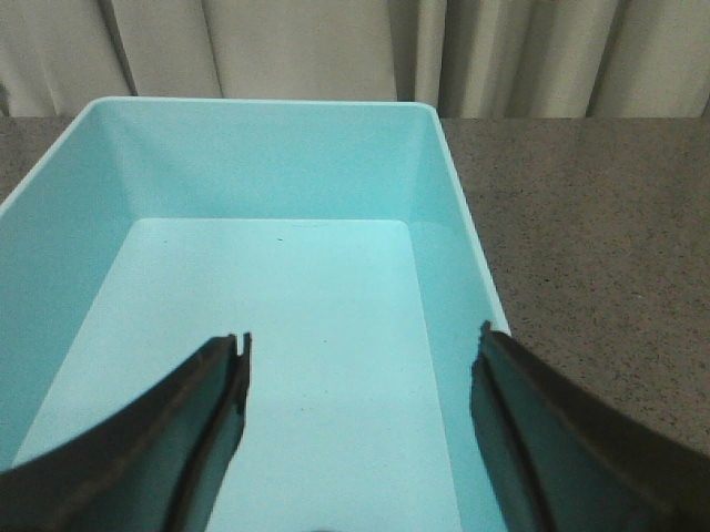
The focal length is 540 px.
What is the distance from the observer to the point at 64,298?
1.073 feet

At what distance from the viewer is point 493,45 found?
1.896ft

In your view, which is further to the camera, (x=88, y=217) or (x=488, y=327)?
(x=88, y=217)

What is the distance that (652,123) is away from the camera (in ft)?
2.015

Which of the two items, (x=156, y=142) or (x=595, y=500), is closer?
(x=595, y=500)

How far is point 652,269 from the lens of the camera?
1.355ft

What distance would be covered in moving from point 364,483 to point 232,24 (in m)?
0.444

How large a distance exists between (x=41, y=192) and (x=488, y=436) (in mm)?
292

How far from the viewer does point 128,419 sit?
79 mm

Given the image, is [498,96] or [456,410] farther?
[498,96]

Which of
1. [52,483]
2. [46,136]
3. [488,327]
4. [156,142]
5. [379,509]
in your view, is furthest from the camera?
[46,136]

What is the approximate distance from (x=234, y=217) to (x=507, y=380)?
36.5cm

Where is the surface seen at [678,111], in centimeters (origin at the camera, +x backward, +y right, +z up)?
(-62.6, 36.8, 14.9)

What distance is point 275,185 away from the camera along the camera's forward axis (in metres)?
0.422

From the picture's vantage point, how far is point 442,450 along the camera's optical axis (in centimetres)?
28.6

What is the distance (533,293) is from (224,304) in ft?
0.707

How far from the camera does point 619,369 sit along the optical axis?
33.6 cm

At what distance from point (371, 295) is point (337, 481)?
13.5cm

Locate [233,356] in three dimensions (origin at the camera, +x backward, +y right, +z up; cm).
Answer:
(-10.8, -2.4, -2.3)

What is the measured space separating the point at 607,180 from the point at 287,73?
33.2 cm

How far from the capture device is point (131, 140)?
0.395 metres

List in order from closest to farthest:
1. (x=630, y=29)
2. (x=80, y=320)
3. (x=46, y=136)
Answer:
(x=80, y=320)
(x=46, y=136)
(x=630, y=29)

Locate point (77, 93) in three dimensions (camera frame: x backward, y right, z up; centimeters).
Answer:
(-56.2, -28.6, 15.2)
